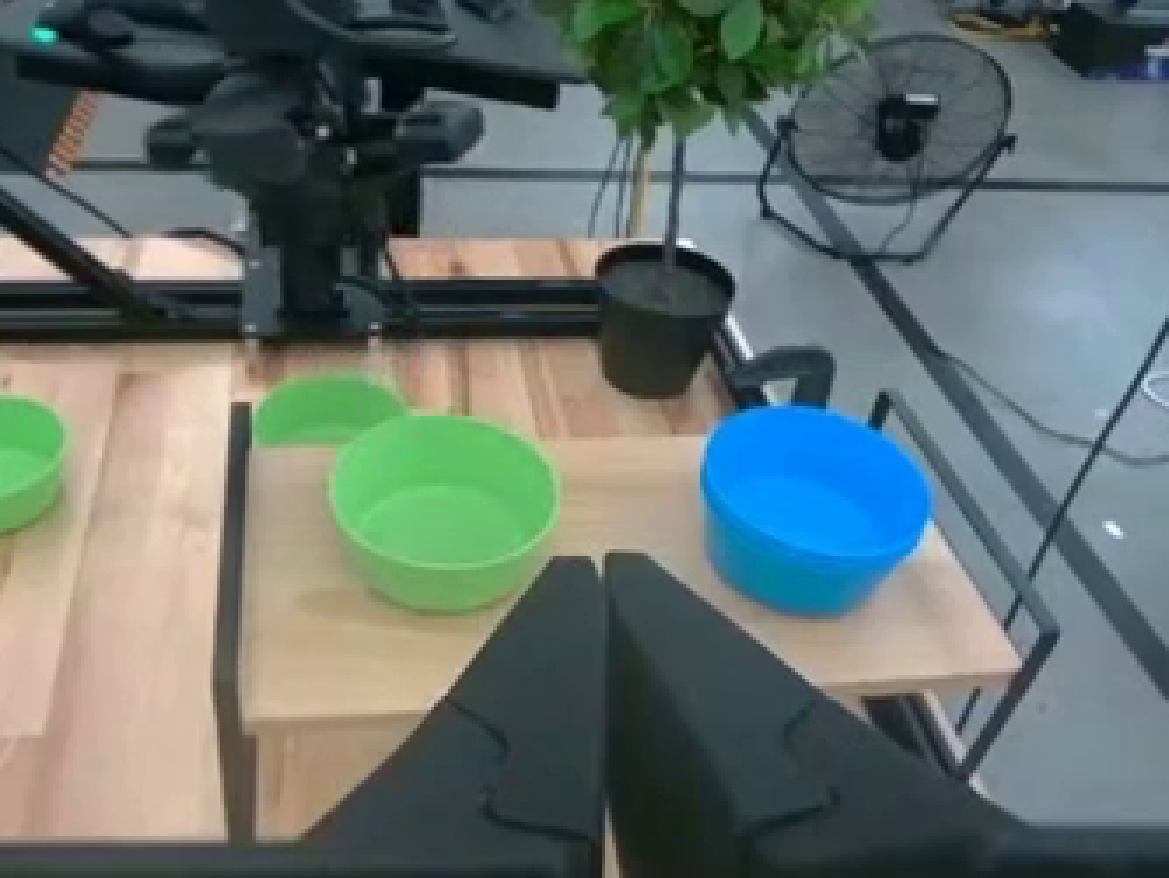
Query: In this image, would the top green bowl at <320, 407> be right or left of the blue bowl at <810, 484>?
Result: left
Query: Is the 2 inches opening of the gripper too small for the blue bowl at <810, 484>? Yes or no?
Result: yes
